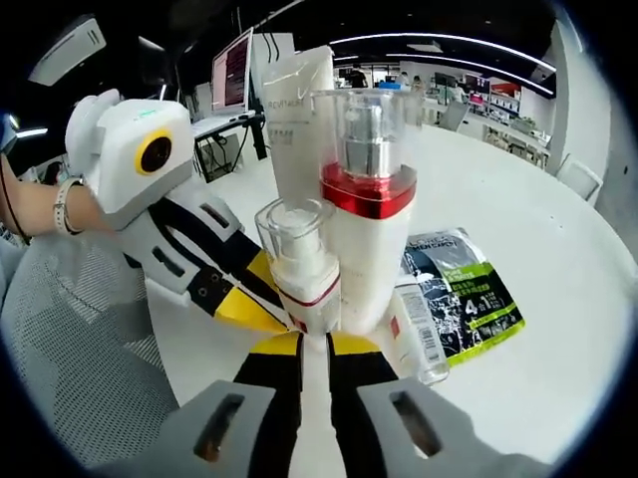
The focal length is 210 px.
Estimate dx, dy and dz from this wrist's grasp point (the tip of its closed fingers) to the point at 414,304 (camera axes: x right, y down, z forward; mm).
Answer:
(63, -5, 14)

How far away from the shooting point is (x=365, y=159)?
0.243 ft

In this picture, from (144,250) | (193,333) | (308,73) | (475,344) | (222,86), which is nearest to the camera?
(308,73)

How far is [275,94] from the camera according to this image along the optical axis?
9.5 cm

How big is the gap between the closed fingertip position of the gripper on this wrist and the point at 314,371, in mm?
48

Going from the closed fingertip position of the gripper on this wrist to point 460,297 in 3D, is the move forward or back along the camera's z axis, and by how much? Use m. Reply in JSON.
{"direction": "forward", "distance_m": 0.034}

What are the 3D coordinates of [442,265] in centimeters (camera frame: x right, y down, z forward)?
(13.3, 2.9, 19.4)

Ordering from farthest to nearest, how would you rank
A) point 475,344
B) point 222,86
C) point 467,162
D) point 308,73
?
point 222,86
point 467,162
point 475,344
point 308,73

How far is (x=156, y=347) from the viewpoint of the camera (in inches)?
5.93

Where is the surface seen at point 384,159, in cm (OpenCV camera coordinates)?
(2.6, -3.0, 7.3)

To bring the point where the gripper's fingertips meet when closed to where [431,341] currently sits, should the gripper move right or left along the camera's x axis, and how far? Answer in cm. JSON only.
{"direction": "right", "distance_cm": 6.7}

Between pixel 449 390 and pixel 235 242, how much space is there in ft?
0.639

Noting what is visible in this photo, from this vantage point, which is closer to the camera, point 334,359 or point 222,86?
point 334,359

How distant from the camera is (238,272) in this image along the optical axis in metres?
0.134

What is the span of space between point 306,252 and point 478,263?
0.220 meters

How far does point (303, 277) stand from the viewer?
9.0cm

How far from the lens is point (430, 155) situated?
46.1cm

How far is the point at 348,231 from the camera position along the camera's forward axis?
0.088m

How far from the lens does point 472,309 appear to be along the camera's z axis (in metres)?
0.148

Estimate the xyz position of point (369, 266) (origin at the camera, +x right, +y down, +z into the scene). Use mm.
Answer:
(25, 13, 96)

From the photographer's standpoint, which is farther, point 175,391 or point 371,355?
point 175,391

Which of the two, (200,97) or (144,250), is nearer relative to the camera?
(144,250)

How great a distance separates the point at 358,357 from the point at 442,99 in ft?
17.888

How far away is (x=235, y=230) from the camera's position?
0.458 feet

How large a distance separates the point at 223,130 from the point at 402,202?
0.494m

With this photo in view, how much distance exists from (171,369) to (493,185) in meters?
0.608

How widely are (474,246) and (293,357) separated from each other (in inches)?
9.77
